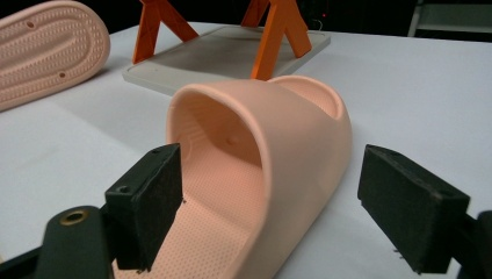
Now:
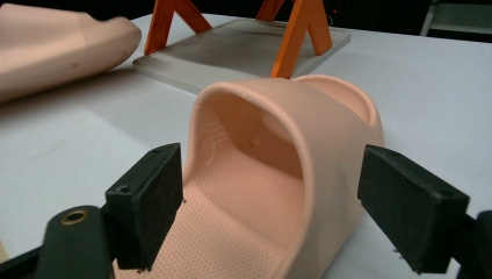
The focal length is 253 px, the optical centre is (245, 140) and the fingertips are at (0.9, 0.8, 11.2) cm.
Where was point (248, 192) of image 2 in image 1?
[225, 186]
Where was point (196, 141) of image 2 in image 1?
[173, 140]
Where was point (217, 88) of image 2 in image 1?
[189, 90]
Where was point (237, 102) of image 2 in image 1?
[211, 103]
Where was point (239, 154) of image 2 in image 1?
[217, 151]
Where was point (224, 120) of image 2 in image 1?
[200, 119]
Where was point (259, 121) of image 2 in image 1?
[236, 120]
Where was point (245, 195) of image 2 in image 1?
[222, 189]
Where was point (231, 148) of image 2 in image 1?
[209, 146]
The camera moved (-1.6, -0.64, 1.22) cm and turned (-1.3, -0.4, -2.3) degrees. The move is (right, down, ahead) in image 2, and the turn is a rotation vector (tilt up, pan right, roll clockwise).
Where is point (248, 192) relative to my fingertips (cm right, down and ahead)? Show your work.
In image 1: (225, 186)
Lens distortion: small
Corrected for the turn = (225, 186) rotated by (1.3, 0.4, 2.3) degrees = (225, 179)
Disparity in x = 225 - 248 = -23 px
Pixels from centre = 225 - 245 = -20 px
Depth = (focal length * move right - pixels from centre * move ahead) / disparity = (253 * (-1.6) - (-20) * 1.22) / (-23) = (-404.8 - (-24.4)) / (-23) = -380.4 / (-23) = 16.5 cm
Right of the camera = (x - centre x) * depth / focal length = (248 - 245) * 16.5 / 253 = 0.2 cm
Down from the camera = (y - centre y) * depth / focal length = (192 - 140) * 16.5 / 253 = 3.4 cm
From the fingertips = (right, down, depth) - fingertips = (0.2, 3.4, 16.5) - (0.9, 0.8, 11.2) = (-0.7, 2.6, 5.3) cm
Is that point where the fingertips would close? no
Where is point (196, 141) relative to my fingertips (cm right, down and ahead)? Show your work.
In image 1: (173, 140)
Lens distortion: small
Corrected for the turn = (173, 140) rotated by (1.3, 0.4, 2.3) degrees = (175, 131)
Disparity in x = 175 - 196 = -21 px
Pixels from centre = 175 - 245 = -70 px
Depth = (focal length * move right - pixels from centre * move ahead) / disparity = (253 * (-1.6) - (-70) * 1.22) / (-21) = (-404.8 - (-85.4)) / (-21) = -319.4 / (-21) = 15.2 cm
Right of the camera = (x - centre x) * depth / focal length = (196 - 245) * 15.2 / 253 = -2.9 cm
Down from the camera = (y - centre y) * depth / focal length = (141 - 140) * 15.2 / 253 = 0.1 cm
From the fingertips = (right, down, depth) - fingertips = (-2.9, 0.1, 15.2) - (0.9, 0.8, 11.2) = (-3.8, -0.7, 4.0) cm
Is that point where the fingertips would close? no
